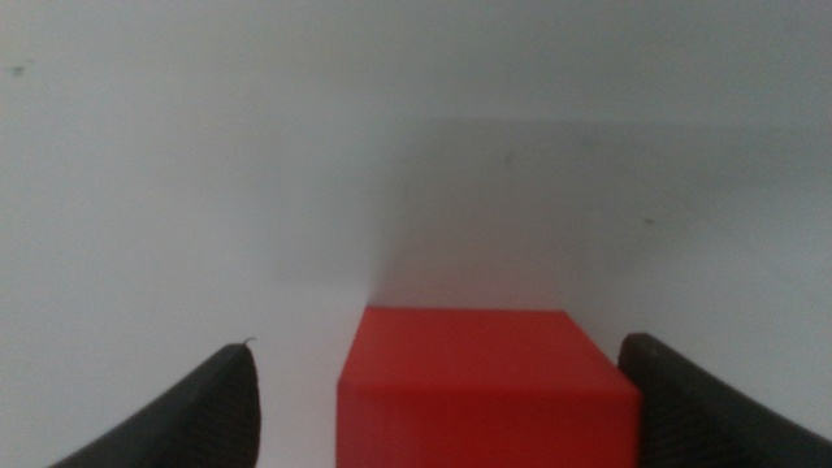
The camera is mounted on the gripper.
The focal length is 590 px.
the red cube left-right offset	Right: 0.006 m.
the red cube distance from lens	0.100 m.
